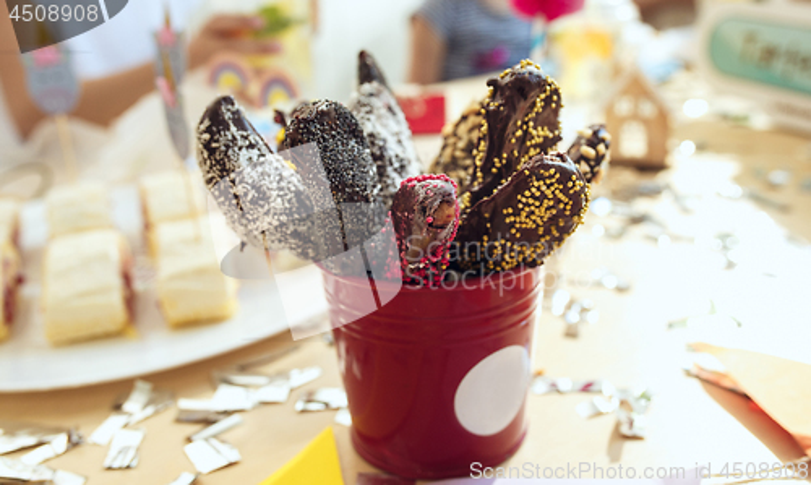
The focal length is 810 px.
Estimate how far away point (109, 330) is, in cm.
64.9
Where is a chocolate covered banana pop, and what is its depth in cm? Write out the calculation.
Pixel: (253, 182)
Opposite edges: (206, 109), (302, 257)
Apparent size = √((302 − 206)² + (257 − 109)²) = 176 px
True size ≈ 9.6 cm
Depth = focal length × true size ÷ apparent size = 810 × 9.6 ÷ 176 = 44.2 cm
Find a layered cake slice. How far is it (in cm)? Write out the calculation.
Pixel: (86, 286)
Opposite edges: (75, 341), (99, 229)
Apparent size = √((99 − 75)² + (341 − 229)²) = 115 px
True size ≈ 9.5 cm
Depth = focal length × true size ÷ apparent size = 810 × 9.5 ÷ 115 = 66.9 cm
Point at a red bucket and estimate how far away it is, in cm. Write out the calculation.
Pixel: (437, 370)
Opposite edges: (357, 451), (536, 268)
Apparent size = √((536 − 357)² + (451 − 268)²) = 256 px
True size ≈ 15.0 cm
Depth = focal length × true size ÷ apparent size = 810 × 15.0 ÷ 256 = 47.5 cm
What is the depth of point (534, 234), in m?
0.434
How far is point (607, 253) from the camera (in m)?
0.714
